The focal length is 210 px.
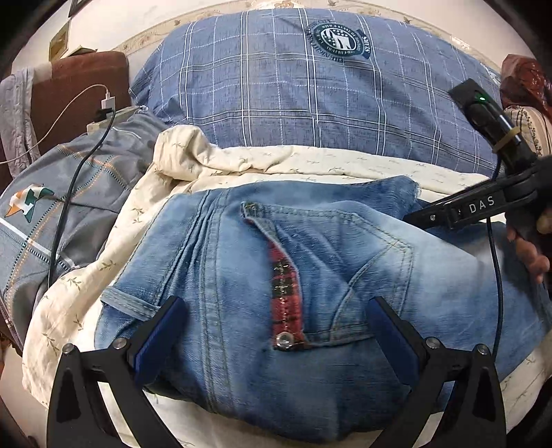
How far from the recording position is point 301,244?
152mm

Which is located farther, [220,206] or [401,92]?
[401,92]

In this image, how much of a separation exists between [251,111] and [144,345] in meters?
0.469

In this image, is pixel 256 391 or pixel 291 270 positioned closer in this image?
pixel 256 391

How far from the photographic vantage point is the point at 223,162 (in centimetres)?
35.6

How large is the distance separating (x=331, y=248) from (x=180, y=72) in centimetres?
55.3

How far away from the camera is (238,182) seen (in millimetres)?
330

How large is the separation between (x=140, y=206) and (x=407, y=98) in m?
0.578

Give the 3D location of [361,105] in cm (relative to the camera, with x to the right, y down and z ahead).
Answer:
(18.9, -28.8, 37.0)

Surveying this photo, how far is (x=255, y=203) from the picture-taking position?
17.8 centimetres

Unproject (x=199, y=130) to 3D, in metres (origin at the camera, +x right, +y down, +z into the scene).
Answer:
(-0.141, -0.200, 0.342)

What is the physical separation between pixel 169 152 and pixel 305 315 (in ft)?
1.054

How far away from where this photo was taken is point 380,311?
90 mm

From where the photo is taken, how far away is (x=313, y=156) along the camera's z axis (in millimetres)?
392

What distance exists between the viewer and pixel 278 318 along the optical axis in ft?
0.381

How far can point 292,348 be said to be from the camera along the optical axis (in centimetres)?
10.3

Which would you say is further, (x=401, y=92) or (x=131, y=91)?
(x=131, y=91)
